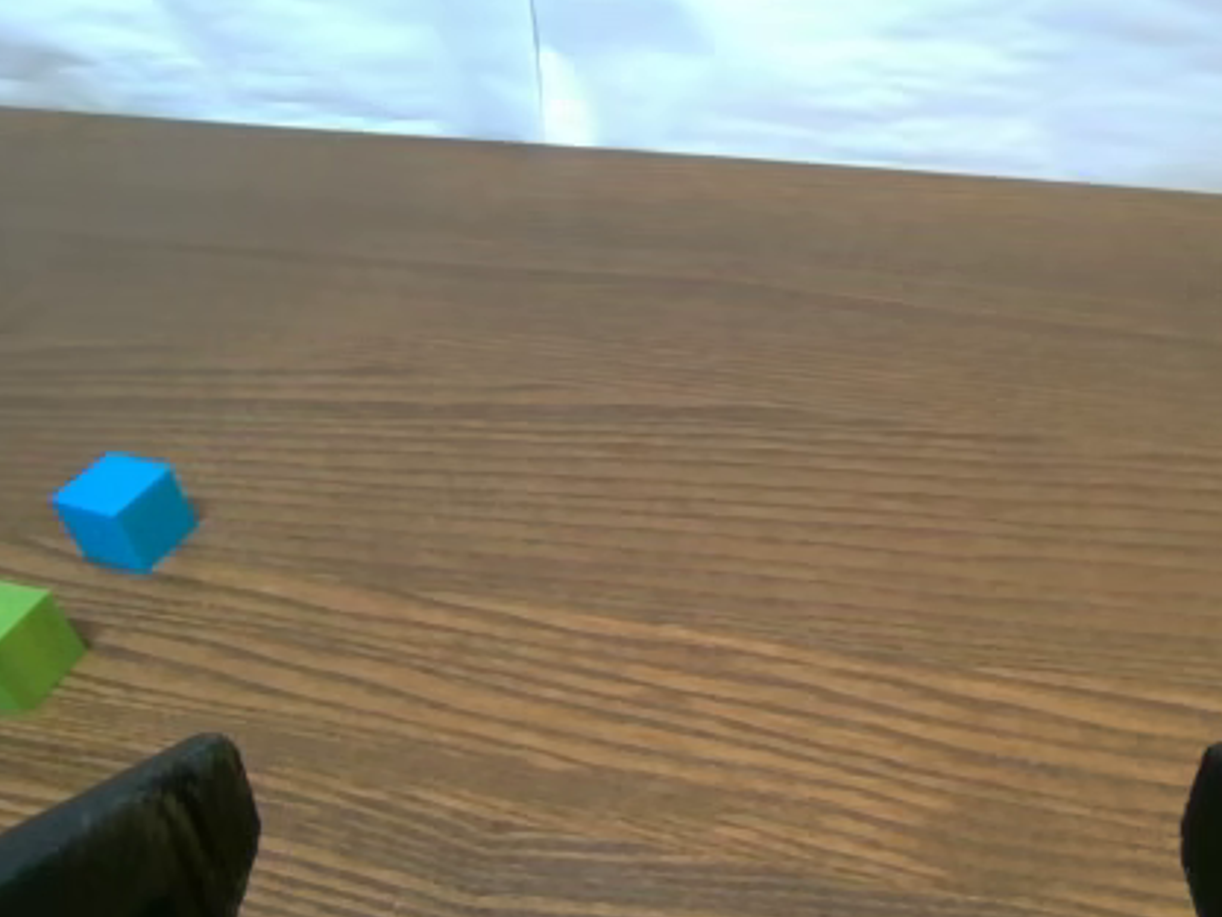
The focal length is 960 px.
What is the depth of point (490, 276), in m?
0.471
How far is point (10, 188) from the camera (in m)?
0.551
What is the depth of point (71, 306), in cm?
45.0
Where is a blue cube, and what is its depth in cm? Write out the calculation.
Location: (124, 514)
Endpoints: (80, 549), (175, 475)
Apparent size = √((175 − 80)² + (549 − 475)²) = 120 px
True size ≈ 3.9 cm
Distance = focal length × true size ÷ apparent size = 960 × 3.9 ÷ 120 = 31.2 cm
